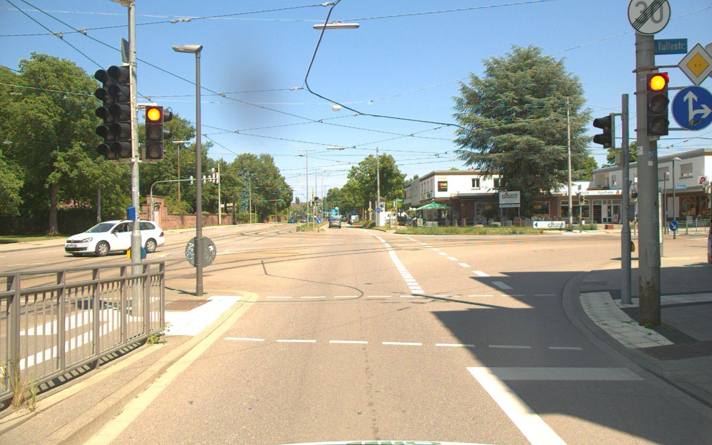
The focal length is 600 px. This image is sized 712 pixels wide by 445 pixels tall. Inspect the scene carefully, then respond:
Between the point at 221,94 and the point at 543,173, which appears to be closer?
the point at 221,94

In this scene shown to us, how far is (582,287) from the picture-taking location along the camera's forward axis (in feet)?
41.7

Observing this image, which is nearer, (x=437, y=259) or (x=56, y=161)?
(x=437, y=259)

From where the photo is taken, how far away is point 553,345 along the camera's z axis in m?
7.45

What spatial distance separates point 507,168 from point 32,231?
4599cm

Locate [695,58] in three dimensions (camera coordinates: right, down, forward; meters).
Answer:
(4.57, -2.10, 8.21)

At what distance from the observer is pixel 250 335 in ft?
26.3

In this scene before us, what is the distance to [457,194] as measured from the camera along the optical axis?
72.8 meters

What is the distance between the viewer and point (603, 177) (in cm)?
7944

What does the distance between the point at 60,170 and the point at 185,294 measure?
40412 mm

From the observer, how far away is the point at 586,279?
1417 cm

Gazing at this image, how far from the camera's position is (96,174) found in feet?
156

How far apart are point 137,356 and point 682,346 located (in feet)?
20.5

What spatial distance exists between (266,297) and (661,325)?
6.86 meters

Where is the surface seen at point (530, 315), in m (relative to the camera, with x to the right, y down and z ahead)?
(2.68, 1.47, 9.55)

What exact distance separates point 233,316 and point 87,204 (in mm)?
52591

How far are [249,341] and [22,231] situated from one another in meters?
55.1

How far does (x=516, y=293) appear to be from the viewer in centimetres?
1208

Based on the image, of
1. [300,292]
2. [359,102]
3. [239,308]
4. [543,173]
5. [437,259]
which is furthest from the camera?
[543,173]

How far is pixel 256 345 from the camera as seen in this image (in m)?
7.36

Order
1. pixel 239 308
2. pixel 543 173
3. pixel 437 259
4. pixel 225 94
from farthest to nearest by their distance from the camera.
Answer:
pixel 543 173
pixel 437 259
pixel 225 94
pixel 239 308

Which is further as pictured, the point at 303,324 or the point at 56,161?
the point at 56,161

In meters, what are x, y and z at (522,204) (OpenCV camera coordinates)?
(17.25, -1.51, 64.37)
